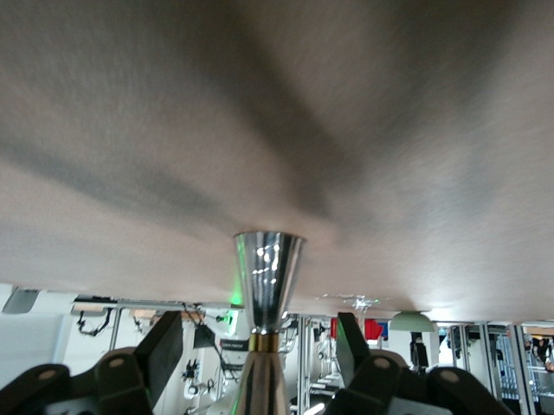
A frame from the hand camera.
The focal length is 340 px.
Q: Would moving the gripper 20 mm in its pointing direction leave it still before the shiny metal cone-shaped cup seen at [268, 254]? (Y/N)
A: N
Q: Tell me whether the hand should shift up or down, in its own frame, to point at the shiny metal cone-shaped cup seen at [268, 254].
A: up
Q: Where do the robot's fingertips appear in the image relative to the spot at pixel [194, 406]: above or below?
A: above
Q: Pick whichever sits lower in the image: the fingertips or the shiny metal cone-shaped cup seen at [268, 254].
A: the fingertips
